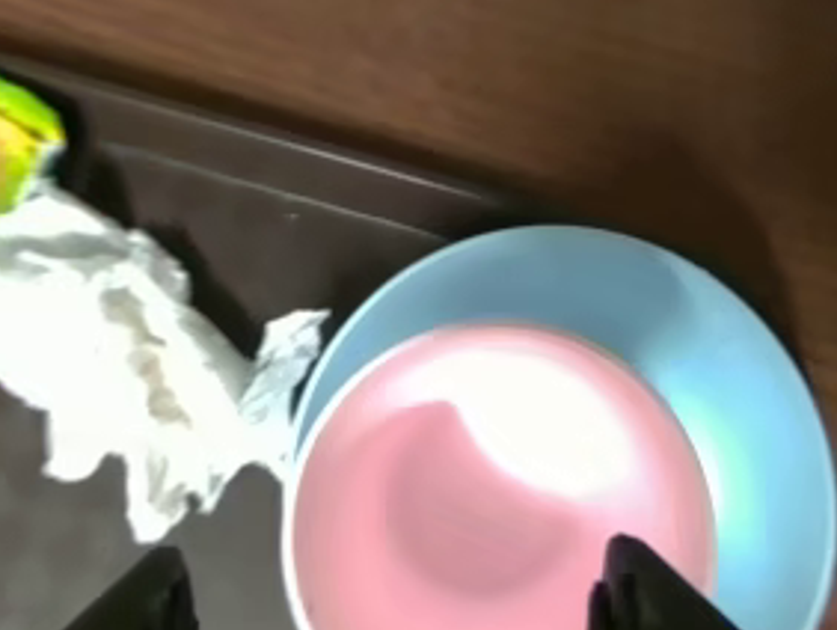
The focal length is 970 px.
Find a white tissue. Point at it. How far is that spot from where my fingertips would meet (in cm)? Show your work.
Where the fingertips would meet: pixel (375, 626), depth ≈ 9.5 cm
White tissue: pixel (60, 310), depth ≈ 24.5 cm
Forward = object depth - fingertip depth = 24.5 - 9.5 = 15.0 cm
Right of the fingertips ≈ -8.0 cm
Down from the fingertips ≈ -2.5 cm
Total distance = √(forward² + right² + down²) = √(15.0² + (-8.0)² + (-2.5)²) = 17.2 cm
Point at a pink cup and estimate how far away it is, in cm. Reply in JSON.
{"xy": [494, 453], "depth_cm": 18.3}
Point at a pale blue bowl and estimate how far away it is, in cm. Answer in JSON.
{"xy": [586, 280], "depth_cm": 22.2}
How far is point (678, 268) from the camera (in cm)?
22.3
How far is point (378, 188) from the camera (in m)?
0.272
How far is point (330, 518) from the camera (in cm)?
17.7
